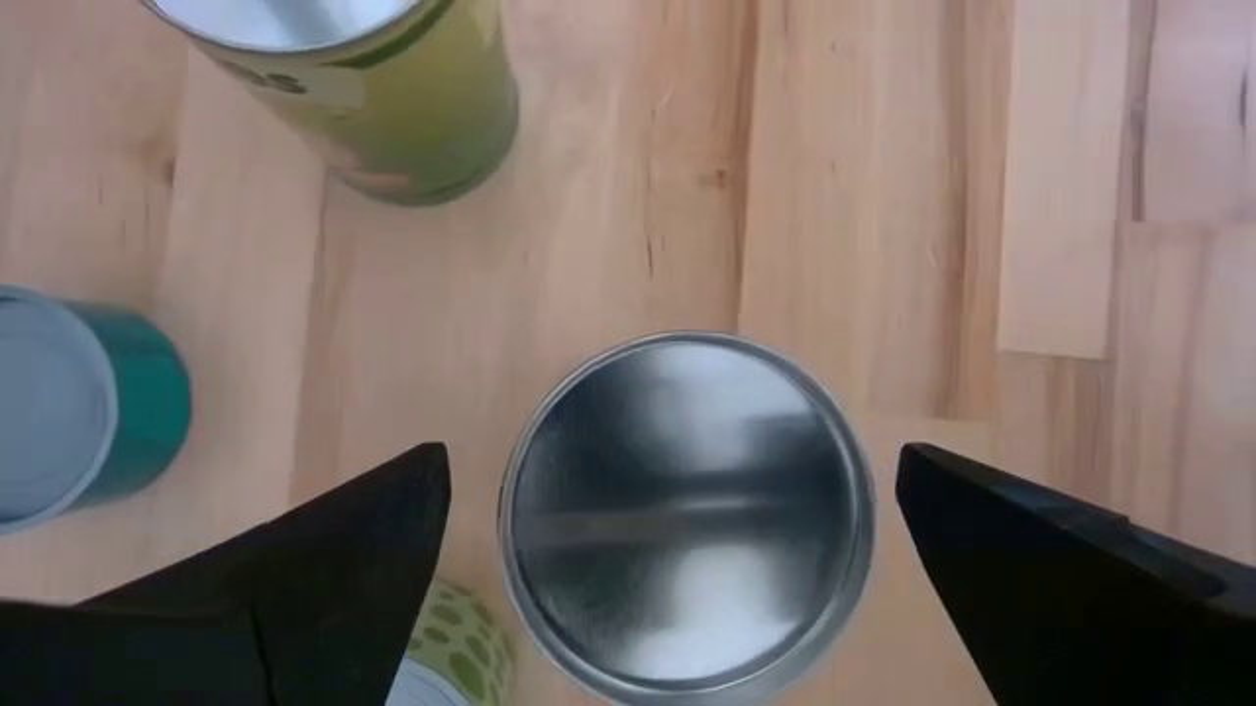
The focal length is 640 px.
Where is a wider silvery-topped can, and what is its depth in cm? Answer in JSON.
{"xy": [687, 506], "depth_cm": 11.3}
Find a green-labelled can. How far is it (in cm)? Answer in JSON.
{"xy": [93, 375], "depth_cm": 16.9}
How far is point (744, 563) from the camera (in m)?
0.11
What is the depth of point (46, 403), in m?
0.17
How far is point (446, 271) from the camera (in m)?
0.21
